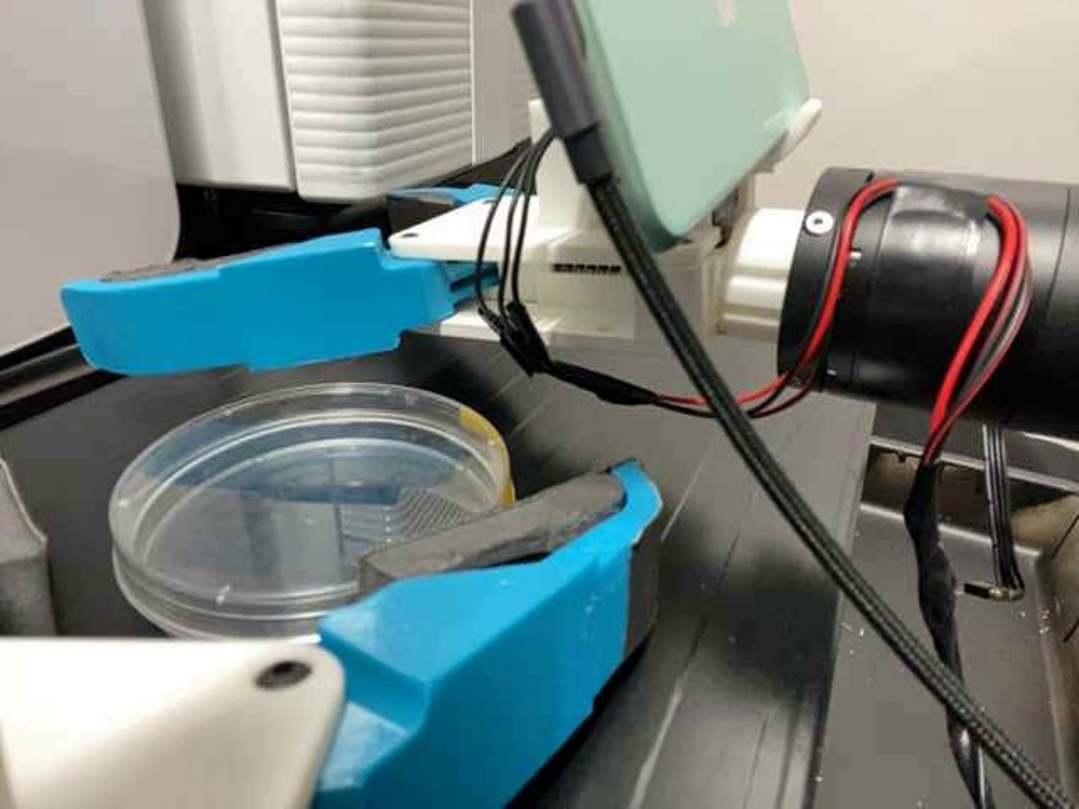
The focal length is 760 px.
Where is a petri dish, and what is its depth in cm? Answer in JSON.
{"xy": [245, 518], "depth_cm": 17.9}
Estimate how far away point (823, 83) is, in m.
0.613
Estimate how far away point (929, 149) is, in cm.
60.1
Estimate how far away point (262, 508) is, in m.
0.183
